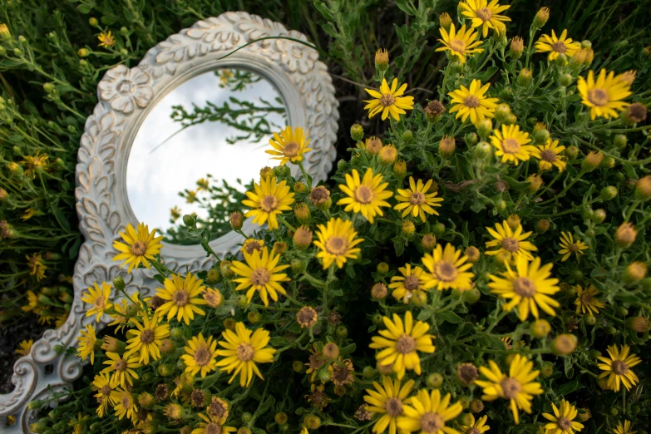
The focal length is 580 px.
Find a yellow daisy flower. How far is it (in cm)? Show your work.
Pixel: (526, 288)
Edges: (489, 274), (559, 304)
Apparent size = √((559 − 489)² + (304 − 274)²) = 76 px
Actual size ≈ 3.6 cm
Distance from the camera = focal length × actual size / apparent size = 580 × 3.6 / 76 = 27.5 cm
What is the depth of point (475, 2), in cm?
34.0
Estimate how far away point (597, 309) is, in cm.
32.2
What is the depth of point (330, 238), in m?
0.288
